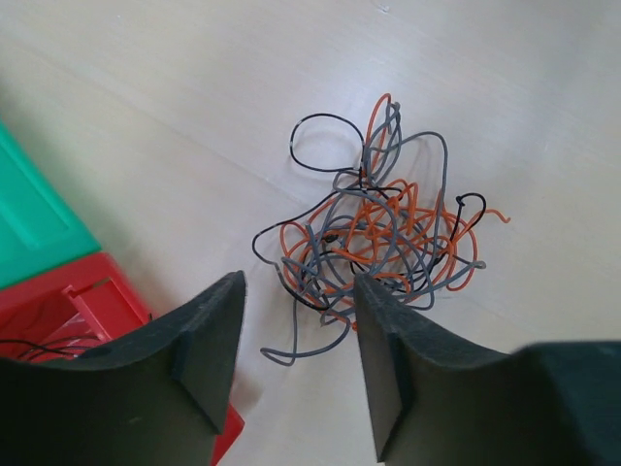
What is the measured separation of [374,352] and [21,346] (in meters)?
0.198

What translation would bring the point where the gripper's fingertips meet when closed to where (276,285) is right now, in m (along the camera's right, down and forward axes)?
(-0.017, 0.012, 0.080)

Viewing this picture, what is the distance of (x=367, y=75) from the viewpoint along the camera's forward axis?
0.242 meters

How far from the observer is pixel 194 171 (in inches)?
9.19

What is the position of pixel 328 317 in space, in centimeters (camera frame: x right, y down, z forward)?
(0.9, 4.8, 23.0)

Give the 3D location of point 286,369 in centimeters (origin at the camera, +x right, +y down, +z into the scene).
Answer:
(-1.6, 7.8, 22.6)

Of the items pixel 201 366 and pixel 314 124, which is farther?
pixel 314 124

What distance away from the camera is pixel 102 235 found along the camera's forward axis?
22.8 centimetres

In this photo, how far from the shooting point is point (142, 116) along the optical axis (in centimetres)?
23.5

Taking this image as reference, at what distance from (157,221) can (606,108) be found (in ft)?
0.977

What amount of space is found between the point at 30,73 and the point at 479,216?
294 millimetres

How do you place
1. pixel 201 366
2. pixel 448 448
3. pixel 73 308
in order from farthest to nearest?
pixel 73 308
pixel 201 366
pixel 448 448

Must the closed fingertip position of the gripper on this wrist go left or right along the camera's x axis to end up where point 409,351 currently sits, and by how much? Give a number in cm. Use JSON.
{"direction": "right", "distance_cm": 2.5}

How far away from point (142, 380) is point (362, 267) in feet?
0.590

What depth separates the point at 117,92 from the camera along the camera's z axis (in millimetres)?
236

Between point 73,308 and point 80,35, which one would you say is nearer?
point 73,308

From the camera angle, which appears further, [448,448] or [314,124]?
[314,124]

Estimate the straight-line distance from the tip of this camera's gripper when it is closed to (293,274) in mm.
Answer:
74

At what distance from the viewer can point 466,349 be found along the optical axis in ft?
0.244

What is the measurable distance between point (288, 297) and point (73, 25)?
0.219 meters

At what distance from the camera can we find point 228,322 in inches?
4.72

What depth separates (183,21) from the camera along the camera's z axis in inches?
9.48

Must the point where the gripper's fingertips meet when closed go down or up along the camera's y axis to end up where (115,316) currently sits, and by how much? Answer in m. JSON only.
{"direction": "down", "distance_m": 0.022}

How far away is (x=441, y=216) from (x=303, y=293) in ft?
0.322

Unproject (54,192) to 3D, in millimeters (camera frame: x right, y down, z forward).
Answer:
(-139, -25, 202)

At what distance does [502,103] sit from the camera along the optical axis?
24.4cm

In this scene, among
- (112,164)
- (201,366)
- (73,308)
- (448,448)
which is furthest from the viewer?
(112,164)
